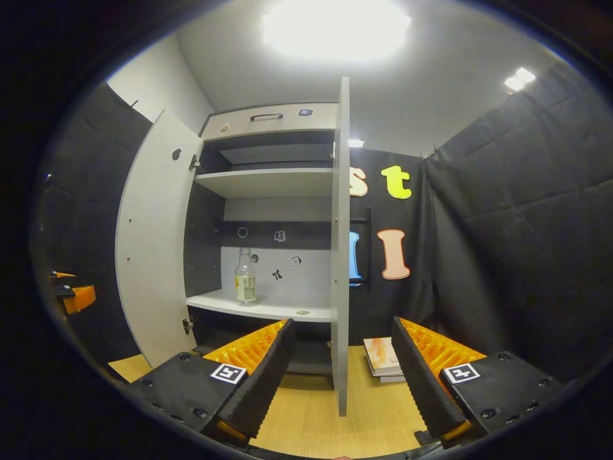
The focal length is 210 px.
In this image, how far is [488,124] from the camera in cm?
60.3

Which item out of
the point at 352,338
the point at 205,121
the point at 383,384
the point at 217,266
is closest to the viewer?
the point at 383,384

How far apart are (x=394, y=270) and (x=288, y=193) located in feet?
2.60

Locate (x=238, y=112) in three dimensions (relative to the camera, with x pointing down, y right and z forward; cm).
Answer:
(-50.4, -28.5, 63.2)

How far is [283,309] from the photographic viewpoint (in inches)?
23.58

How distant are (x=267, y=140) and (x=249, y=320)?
2.639 ft

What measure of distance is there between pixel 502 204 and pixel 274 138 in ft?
3.33

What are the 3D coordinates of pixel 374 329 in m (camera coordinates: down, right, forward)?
(0.673, 0.376, 1.024)

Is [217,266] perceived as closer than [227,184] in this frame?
No

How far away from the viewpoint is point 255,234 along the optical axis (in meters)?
0.83

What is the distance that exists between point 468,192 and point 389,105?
144.8 cm

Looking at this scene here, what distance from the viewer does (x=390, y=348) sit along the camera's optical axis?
0.64 meters

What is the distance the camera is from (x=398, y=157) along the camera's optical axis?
132.7 cm

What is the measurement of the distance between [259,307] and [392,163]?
1324 mm

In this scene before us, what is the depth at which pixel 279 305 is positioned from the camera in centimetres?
64.9

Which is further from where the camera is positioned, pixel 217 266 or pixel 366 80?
pixel 366 80

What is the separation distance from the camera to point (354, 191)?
3.953ft

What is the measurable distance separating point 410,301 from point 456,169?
97.6cm

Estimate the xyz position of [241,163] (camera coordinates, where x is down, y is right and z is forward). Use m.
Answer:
(-0.343, -0.311, 0.875)

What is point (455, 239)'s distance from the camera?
3.054 feet

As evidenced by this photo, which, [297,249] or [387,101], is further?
[387,101]

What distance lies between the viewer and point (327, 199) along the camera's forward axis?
2.698 ft

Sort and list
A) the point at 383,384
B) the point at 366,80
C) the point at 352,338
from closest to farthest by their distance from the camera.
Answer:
the point at 383,384 → the point at 352,338 → the point at 366,80
